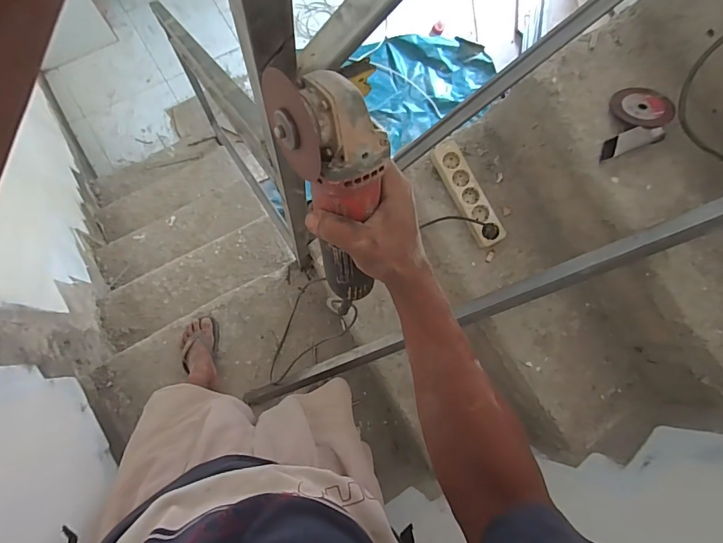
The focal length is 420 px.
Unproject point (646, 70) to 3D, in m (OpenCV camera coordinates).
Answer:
(0.544, -0.383, 0.799)

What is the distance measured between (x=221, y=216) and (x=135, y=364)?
81.9cm

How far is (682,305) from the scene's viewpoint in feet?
2.48

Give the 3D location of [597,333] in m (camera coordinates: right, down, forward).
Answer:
(0.533, 0.141, 0.947)

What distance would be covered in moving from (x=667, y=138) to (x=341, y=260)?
70.6cm

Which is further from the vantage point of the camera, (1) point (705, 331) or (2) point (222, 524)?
(1) point (705, 331)

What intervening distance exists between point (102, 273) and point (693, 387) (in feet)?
6.71

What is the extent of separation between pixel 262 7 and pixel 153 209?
2.02m

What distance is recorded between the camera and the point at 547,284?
2.674 feet

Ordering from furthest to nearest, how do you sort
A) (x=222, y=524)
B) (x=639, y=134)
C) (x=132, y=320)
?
(x=132, y=320)
(x=639, y=134)
(x=222, y=524)

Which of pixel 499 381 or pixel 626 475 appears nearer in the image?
pixel 626 475

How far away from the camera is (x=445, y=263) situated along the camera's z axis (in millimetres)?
973

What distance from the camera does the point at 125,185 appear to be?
2.29m

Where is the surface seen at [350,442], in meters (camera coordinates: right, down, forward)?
(-0.015, 0.242, 0.593)

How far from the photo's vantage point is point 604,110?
30.08 inches

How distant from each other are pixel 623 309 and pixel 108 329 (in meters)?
1.63

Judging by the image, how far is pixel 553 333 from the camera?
3.100 ft

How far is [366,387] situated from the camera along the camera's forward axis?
1312mm

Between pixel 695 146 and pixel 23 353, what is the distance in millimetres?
1521

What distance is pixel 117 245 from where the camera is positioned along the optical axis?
1.89m

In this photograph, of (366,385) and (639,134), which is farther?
(366,385)

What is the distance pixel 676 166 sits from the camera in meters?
0.77

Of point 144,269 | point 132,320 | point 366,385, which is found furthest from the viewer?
point 144,269
